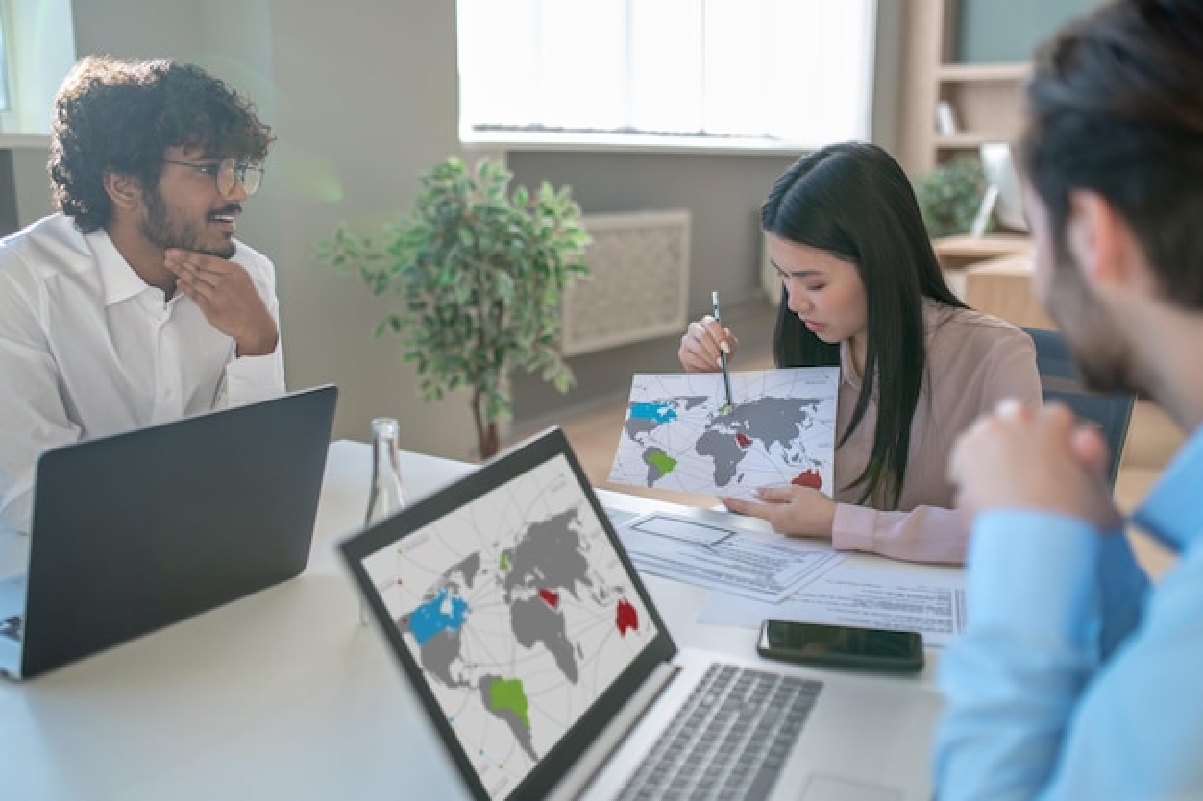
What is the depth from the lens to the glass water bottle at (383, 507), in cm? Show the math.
Edges: (386, 417), (368, 623)
True size across the line of sight ~ 22.1 cm
Size in pixels = sqrt((386 - 368)**2 + (623 - 417)**2) = 207 px
Focal length ~ 1090 px
Distance from the camera = focal length * true size / size in pixels = 1090 * 22.1 / 207 = 116.4 cm
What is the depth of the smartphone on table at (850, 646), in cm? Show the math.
Edges: (757, 640), (924, 654)
True size across the line of sight ~ 16.5 cm
Size in pixels = sqrt((924 - 757)**2 + (654 - 640)**2) = 168 px
Distance from the camera = focal length * true size / size in pixels = 1090 * 16.5 / 168 = 107.1 cm
